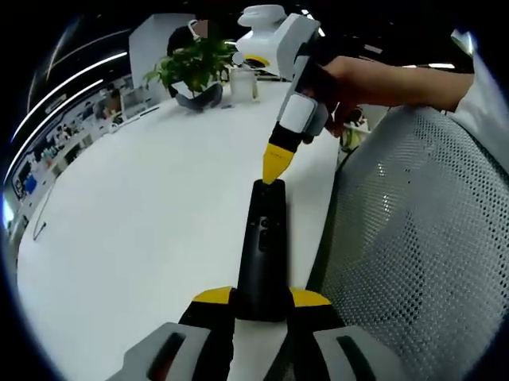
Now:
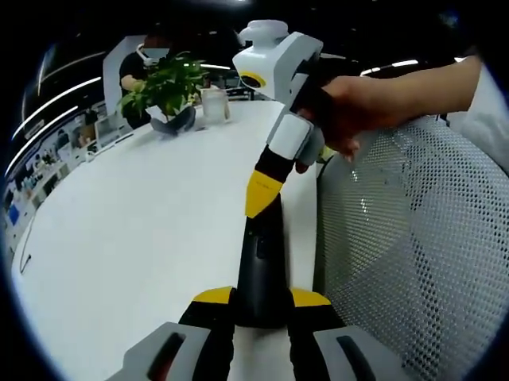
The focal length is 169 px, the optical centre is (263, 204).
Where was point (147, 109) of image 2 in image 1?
[173, 85]
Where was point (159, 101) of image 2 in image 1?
[185, 77]
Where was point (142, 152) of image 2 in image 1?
[166, 126]
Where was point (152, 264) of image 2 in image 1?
[160, 239]
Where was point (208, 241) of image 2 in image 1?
[216, 222]
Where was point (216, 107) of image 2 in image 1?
[244, 86]
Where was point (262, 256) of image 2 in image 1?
[263, 249]
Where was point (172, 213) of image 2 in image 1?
[186, 190]
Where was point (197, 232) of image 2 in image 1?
[207, 212]
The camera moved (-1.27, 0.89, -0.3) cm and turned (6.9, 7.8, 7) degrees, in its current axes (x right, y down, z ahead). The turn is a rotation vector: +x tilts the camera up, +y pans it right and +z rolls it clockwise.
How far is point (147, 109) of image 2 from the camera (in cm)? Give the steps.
Same point in image 1: (173, 85)
Lens distortion: too large to triangulate
Depth by eye ≈ 46.7 cm
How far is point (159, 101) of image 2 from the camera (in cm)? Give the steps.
Same point in image 1: (185, 77)
Lens distortion: too large to triangulate
Depth by eye ≈ 43.2 cm
